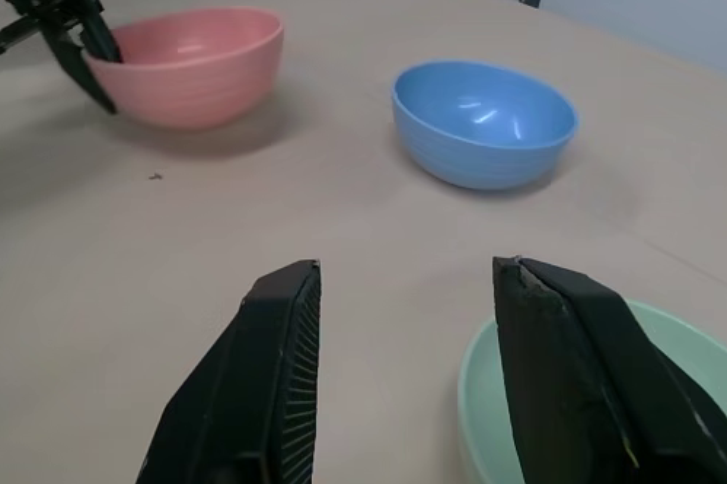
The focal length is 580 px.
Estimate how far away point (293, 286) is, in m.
0.082
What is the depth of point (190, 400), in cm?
6.3
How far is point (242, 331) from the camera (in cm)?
7.2
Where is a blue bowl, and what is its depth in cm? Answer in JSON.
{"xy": [484, 126], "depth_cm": 44.9}
